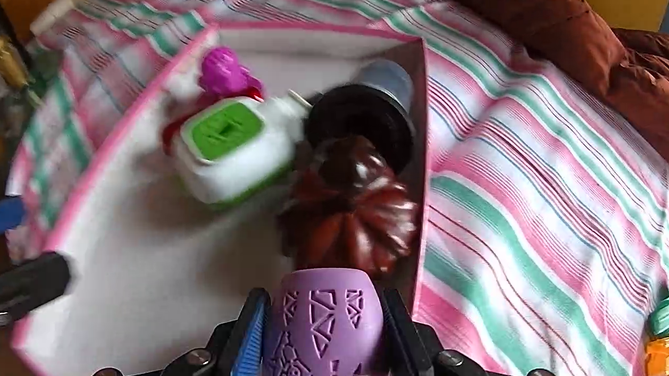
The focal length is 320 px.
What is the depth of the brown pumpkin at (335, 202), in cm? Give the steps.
Actual span ≈ 5.7 cm
Edges: (290, 197), (418, 213)
Span in pixels = √((418 - 290)² + (213 - 197)²) = 129 px
Distance = focal length × actual span / span in pixels = 320 × 5.7 / 129 = 14.1 cm
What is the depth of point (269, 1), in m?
0.33
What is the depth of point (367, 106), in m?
0.15
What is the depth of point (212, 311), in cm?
14.7
